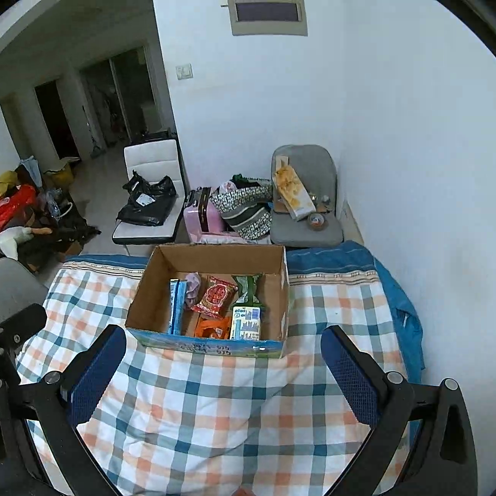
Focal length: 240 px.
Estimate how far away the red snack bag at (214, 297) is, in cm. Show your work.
Physical span ≈ 10.3 cm
Edge pixels: (205, 315), (223, 280)
Apparent span = √((223 - 205)² + (315 - 280)²) = 39 px
Depth = focal length × physical span / apparent span = 240 × 10.3 / 39 = 63.4 cm
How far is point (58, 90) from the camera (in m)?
2.812
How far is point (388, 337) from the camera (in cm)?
43.7
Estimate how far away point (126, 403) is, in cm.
42.8
